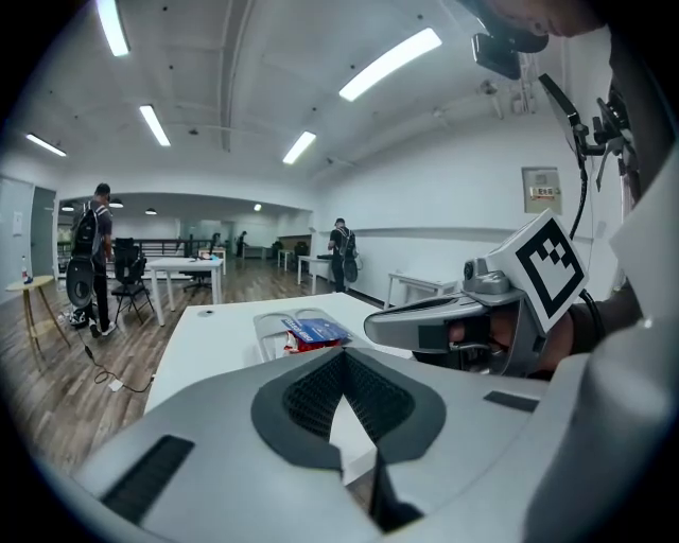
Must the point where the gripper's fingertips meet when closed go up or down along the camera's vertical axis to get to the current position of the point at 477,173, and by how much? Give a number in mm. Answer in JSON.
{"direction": "up", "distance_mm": 1275}

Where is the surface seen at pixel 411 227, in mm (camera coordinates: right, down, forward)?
(1088, -650, 2396)

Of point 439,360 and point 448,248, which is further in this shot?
point 448,248

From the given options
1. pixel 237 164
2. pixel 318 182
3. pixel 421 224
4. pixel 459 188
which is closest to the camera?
pixel 459 188

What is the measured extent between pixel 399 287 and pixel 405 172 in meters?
1.976

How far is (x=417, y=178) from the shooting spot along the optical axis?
221.8 cm

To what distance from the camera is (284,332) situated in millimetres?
316

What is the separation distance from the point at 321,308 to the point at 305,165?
170.44 inches

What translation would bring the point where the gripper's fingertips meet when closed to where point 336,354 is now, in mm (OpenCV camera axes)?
(-12, 2, -14)

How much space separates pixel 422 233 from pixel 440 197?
1.956 feet

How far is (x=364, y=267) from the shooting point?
10.909ft

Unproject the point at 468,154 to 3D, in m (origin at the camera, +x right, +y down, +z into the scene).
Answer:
(1.692, -1.538, 1.551)

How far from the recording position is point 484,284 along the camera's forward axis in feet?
0.354

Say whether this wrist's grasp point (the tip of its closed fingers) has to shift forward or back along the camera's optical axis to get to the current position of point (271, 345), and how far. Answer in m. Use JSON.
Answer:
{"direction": "forward", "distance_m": 0.158}

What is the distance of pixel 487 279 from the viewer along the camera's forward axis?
0.349ft

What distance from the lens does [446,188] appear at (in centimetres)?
188.9

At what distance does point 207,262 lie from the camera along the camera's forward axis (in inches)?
63.11

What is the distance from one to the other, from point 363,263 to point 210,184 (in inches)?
161.38

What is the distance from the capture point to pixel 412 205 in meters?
2.349

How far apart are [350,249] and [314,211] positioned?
2.410 m

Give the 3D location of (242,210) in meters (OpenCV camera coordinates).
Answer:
(-3.313, -1.917, 4.648)

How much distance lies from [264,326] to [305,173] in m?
4.879

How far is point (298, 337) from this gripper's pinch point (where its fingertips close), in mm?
187

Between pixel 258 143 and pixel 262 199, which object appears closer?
pixel 258 143

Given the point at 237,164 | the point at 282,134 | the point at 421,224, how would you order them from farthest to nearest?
the point at 237,164, the point at 282,134, the point at 421,224

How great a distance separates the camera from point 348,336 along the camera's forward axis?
32.1 cm

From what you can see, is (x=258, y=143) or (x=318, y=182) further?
(x=318, y=182)
